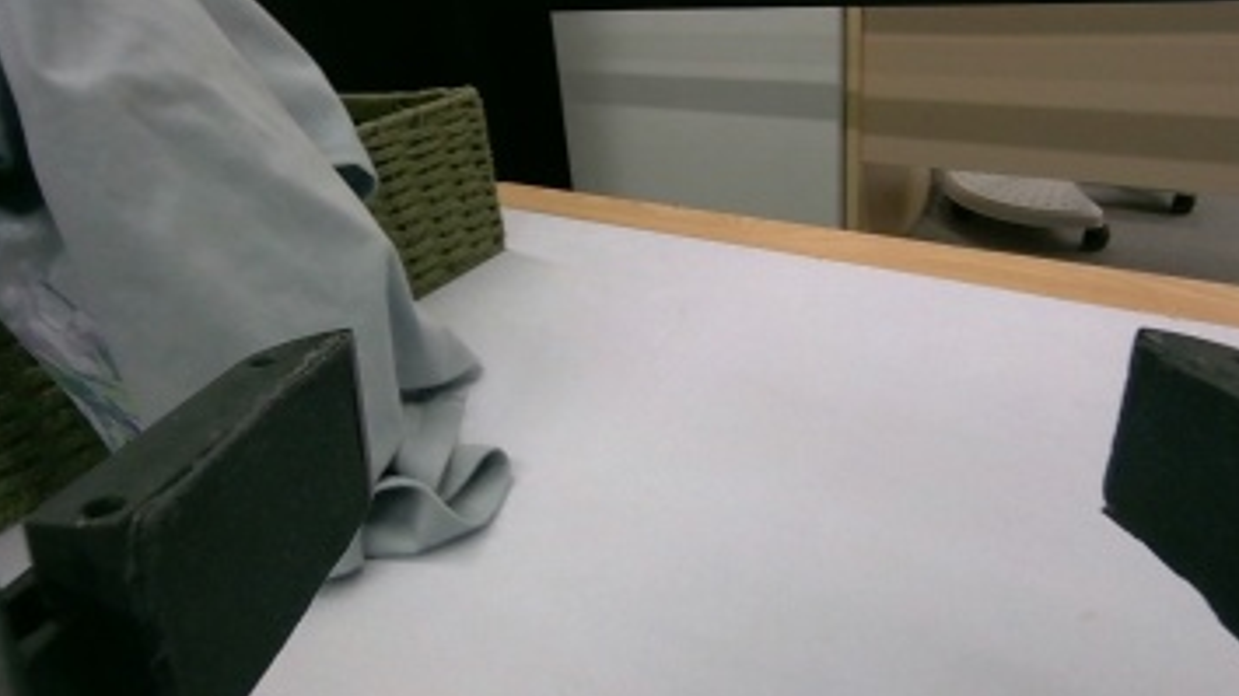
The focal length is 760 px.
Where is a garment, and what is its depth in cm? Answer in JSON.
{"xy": [152, 183], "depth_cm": 26.3}
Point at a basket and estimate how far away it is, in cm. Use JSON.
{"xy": [435, 183], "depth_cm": 50.2}
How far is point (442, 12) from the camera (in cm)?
161.8
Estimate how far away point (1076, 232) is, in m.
1.807
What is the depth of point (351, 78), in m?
1.557
